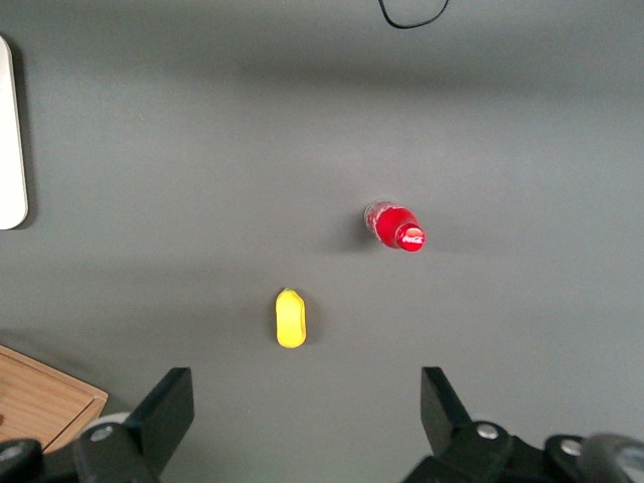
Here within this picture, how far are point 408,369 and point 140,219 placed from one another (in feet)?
1.560

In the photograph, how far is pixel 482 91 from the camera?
574 millimetres

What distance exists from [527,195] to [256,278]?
42.8 cm

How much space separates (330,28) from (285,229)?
0.938ft

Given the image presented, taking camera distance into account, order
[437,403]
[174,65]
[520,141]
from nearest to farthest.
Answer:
1. [437,403]
2. [174,65]
3. [520,141]

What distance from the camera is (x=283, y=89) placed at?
0.559 m

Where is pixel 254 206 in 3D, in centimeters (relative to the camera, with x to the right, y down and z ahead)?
(-10.8, -4.7, 58.5)

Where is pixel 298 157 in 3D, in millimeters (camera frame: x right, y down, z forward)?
(-43, -117, 577)

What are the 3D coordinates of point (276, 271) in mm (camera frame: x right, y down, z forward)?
(-78, 49, 604)

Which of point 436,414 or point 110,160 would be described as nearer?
point 436,414

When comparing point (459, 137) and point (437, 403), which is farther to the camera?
point (459, 137)

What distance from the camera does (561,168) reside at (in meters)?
0.600

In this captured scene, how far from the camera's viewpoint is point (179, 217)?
583 mm

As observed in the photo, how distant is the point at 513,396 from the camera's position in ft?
2.204

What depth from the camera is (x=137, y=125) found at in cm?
55.9

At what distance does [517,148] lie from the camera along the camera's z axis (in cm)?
59.1

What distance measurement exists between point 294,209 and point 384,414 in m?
0.369

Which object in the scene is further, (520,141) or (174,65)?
(520,141)

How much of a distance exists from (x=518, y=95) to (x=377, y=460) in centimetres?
62.2

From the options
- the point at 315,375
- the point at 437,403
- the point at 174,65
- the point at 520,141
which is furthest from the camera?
the point at 315,375

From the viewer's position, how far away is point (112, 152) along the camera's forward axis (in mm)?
563

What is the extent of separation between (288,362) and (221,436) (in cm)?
16.8

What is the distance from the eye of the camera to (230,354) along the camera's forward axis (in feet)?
2.061
